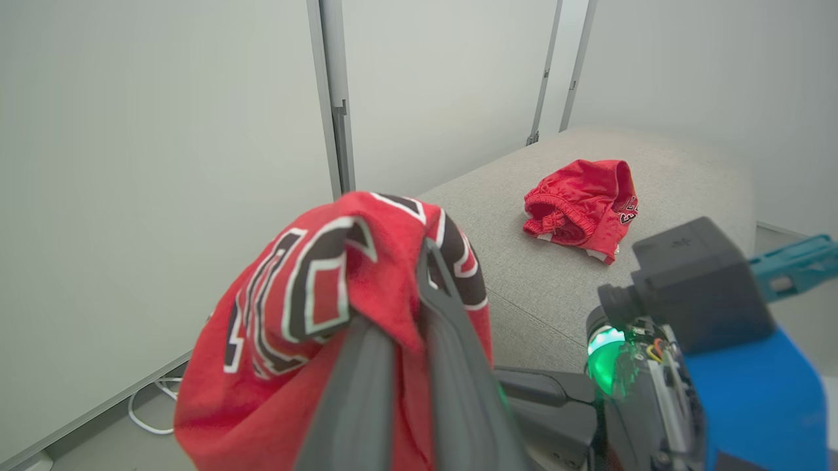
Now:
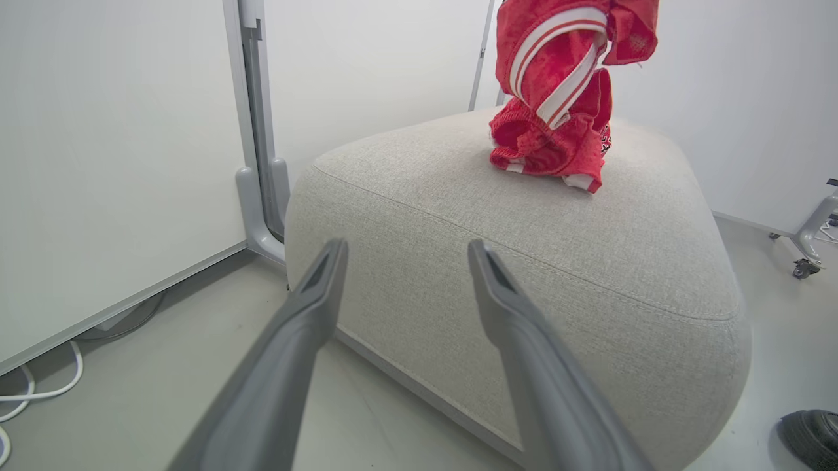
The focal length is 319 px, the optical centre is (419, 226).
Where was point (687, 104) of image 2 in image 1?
[770, 125]
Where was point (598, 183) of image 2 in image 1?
[612, 259]
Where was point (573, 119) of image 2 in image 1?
[593, 202]
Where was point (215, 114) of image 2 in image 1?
[314, 175]
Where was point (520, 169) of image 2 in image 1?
[549, 237]
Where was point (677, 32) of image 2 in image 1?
[758, 50]
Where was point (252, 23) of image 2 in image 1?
[339, 104]
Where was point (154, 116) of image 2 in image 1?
[274, 184]
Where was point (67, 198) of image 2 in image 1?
[221, 246]
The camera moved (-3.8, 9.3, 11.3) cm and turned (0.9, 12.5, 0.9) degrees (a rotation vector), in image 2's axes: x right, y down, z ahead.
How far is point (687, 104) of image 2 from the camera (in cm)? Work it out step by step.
In image 1: (770, 125)
Lens distortion: too large to triangulate
Estimated depth: about 101.0 cm
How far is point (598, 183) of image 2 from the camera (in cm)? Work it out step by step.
In image 1: (612, 259)
Lens distortion: small
With the camera's turn undone = (612, 259) rotated by (-0.9, -12.5, -0.9) degrees = (527, 258)
Parallax in y = 258 - 183 = 75 px
Pixels from centre = 258 - 226 = 32 px
Depth = (focal length * move down - pixels from centre * move ahead) / parallax = (319 * 9.3 - 32 * 11.3) / 75 = (2966.7 - 361.6) / 75 = 2605.1 / 75 = 34.7 cm
